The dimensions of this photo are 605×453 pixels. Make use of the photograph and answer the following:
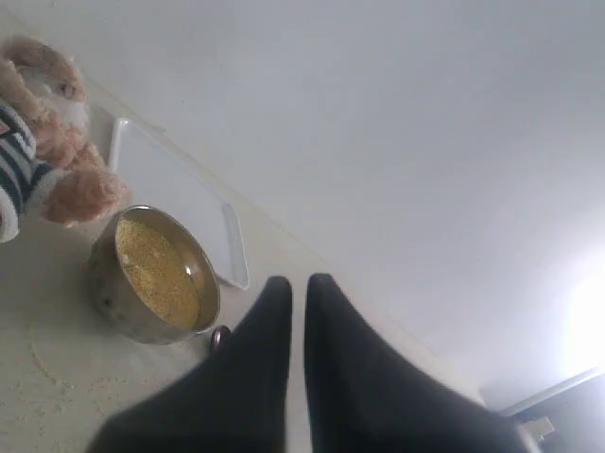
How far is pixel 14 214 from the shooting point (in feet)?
1.02

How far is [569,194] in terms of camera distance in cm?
113.3

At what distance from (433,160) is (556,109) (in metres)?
0.26

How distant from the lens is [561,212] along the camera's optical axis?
1.17m

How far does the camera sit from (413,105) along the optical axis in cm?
86.6

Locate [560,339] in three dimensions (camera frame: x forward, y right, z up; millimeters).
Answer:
(1625, 896, -463)

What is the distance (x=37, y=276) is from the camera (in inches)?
15.44

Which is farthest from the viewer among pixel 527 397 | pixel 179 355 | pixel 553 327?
pixel 527 397

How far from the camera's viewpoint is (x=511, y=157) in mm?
1009

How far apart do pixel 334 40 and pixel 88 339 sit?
0.57 m

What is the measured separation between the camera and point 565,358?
5.685 feet

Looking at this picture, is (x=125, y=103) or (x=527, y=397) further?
(x=527, y=397)

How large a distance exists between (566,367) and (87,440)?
6.280 feet

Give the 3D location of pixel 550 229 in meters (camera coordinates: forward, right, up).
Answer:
(1.208, 0.642, -0.062)

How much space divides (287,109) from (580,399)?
1642 mm

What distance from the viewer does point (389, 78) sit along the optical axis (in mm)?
820

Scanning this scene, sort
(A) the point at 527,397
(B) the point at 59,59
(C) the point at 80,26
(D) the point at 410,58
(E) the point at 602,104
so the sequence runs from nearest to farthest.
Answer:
(B) the point at 59,59, (C) the point at 80,26, (D) the point at 410,58, (E) the point at 602,104, (A) the point at 527,397

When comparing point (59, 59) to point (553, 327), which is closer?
point (59, 59)

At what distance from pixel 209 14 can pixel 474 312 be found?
3.711ft

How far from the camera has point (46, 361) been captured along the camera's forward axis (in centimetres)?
35.4

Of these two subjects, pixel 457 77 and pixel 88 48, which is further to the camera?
pixel 457 77

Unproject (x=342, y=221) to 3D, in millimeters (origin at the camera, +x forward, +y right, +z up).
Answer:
(1026, 93, -35)

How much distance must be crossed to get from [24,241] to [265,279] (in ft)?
1.41
